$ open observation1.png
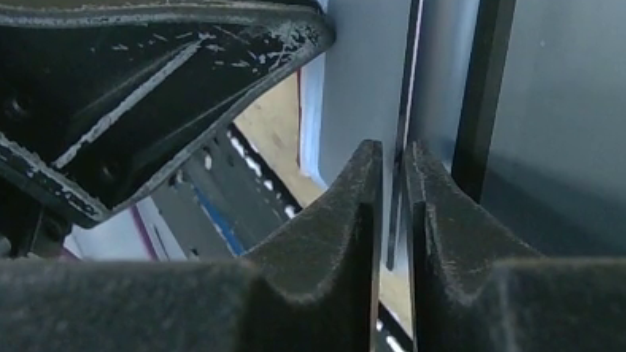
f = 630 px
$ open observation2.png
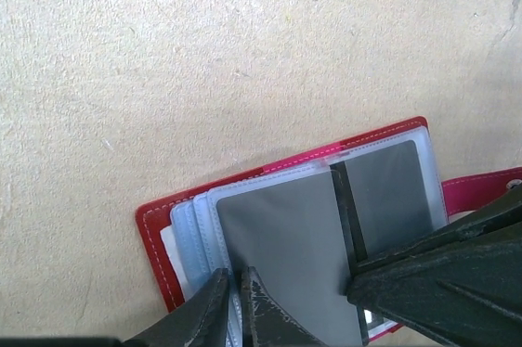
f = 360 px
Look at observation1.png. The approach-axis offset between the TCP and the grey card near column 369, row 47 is 32 mm.
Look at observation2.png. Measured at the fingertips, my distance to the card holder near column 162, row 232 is 34 mm.
